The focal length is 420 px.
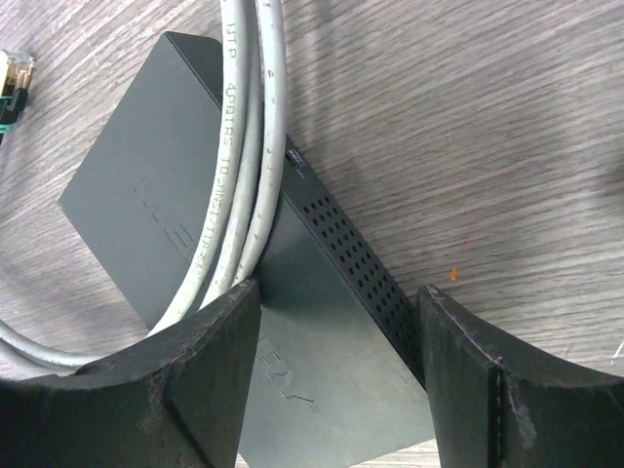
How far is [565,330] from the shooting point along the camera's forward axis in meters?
0.127

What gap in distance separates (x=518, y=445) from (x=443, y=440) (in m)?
0.051

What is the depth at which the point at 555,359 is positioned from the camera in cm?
7.3

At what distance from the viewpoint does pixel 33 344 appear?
0.249m

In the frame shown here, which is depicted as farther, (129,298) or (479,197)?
(129,298)

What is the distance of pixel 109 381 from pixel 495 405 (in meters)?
0.061

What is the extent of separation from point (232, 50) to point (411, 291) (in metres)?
0.096

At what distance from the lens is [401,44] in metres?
0.127

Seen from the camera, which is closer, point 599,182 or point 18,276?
point 599,182

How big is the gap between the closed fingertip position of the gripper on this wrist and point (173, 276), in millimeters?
65

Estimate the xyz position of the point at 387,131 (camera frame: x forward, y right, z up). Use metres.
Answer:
(0.137, 0.025, 0.034)

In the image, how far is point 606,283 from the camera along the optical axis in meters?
0.118

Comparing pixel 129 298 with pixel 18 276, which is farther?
pixel 18 276

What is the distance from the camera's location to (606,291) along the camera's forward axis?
118 mm

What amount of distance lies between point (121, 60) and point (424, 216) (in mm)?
142

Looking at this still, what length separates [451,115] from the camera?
0.411 feet

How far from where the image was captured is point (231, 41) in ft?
0.365

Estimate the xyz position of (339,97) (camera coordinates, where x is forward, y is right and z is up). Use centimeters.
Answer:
(14.1, 0.9, 4.6)

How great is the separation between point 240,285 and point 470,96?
92 millimetres

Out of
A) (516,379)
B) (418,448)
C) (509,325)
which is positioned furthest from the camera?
(418,448)

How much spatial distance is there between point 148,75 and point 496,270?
0.427ft

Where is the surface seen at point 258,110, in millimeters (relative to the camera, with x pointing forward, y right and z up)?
(122, -15, 35)

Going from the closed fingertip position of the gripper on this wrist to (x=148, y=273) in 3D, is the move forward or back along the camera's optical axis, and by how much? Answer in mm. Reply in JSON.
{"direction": "forward", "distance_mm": 25}

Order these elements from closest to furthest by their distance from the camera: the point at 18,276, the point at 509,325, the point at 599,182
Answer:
the point at 599,182, the point at 509,325, the point at 18,276

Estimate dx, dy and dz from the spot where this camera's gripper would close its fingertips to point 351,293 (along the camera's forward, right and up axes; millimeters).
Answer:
(-17, 3, 1)

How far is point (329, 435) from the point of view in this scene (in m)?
0.156

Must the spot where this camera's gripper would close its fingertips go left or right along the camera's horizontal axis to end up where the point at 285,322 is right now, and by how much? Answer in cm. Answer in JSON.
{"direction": "left", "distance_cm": 1.8}
